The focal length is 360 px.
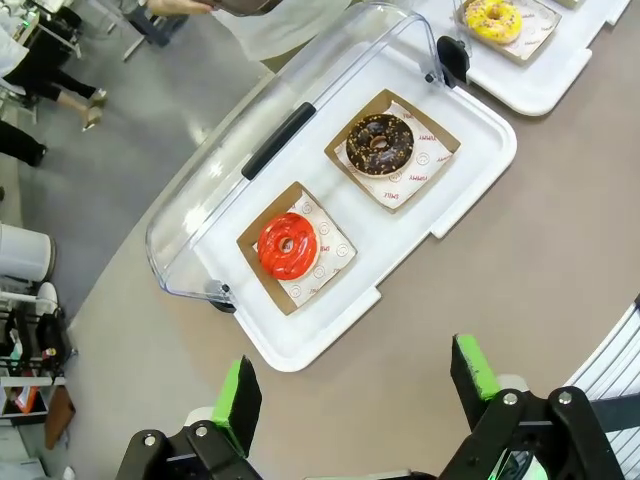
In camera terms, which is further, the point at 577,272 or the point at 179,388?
the point at 179,388

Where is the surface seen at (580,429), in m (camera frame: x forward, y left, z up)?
(0.071, -0.072, -0.051)

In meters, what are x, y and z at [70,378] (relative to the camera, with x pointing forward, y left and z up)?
(2.004, 1.740, -0.938)

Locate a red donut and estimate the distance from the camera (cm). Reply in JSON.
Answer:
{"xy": [287, 247], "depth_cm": 49.6}

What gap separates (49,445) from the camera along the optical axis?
6.596 ft

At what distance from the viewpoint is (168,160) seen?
200.3 centimetres

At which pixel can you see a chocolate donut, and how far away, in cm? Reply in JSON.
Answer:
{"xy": [379, 144], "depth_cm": 47.7}

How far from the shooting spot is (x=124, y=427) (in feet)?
5.686

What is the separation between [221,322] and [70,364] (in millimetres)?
2271

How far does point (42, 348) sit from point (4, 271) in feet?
2.128

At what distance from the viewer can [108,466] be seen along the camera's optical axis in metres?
1.756

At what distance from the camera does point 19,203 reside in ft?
9.581

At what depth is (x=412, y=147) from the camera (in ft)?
1.502

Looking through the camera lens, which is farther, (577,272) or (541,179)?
(541,179)

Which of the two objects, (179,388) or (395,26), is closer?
(395,26)

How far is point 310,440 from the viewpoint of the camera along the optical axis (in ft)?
1.517

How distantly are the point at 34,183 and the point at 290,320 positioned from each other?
374.2cm

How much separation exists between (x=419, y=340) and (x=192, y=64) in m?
2.369

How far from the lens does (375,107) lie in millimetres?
492
